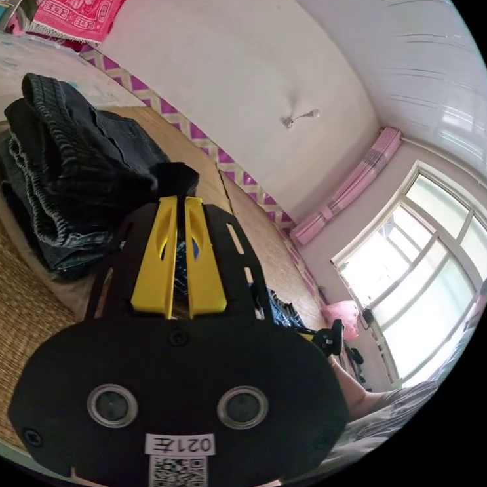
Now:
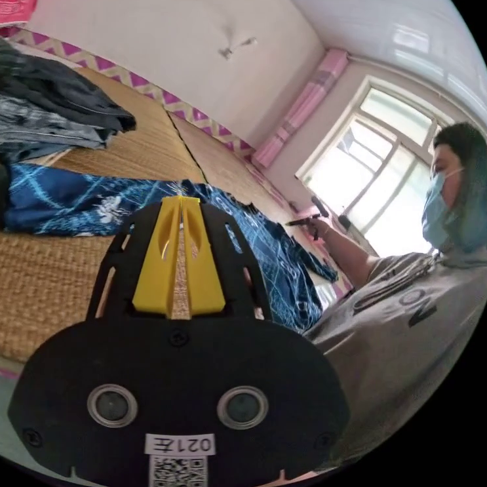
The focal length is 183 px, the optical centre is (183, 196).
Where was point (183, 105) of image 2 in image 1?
[235, 166]
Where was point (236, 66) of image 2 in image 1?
[294, 137]
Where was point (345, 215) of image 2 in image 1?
[370, 308]
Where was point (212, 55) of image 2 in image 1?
[274, 122]
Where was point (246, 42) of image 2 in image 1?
[308, 114]
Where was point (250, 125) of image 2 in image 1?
[296, 198]
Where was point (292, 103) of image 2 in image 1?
[340, 180]
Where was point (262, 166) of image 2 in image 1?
[299, 243]
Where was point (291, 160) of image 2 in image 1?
[330, 243]
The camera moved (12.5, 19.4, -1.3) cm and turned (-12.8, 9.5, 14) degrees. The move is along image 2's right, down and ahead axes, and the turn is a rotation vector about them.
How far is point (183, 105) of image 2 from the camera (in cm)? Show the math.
In image 1: (235, 166)
Lens distortion: too large to triangulate
Depth ≈ 215.8 cm
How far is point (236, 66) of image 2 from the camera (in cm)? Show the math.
In image 1: (294, 137)
Lens distortion: too large to triangulate
Depth ≈ 193.2 cm
